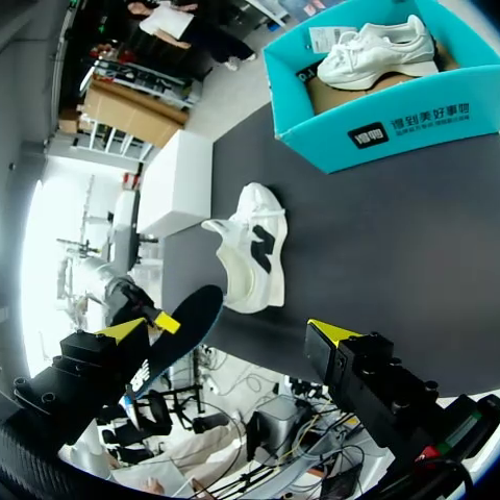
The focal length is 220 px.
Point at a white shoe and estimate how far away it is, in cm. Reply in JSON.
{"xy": [250, 253], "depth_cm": 42.1}
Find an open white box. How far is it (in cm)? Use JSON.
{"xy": [173, 180], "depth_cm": 63.3}
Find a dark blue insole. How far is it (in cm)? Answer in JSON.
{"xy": [172, 339], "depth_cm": 34.4}
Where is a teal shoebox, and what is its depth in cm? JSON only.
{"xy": [383, 119], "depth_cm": 20.5}
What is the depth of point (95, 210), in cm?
404.9
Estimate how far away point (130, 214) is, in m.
1.756
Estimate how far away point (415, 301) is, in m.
0.237
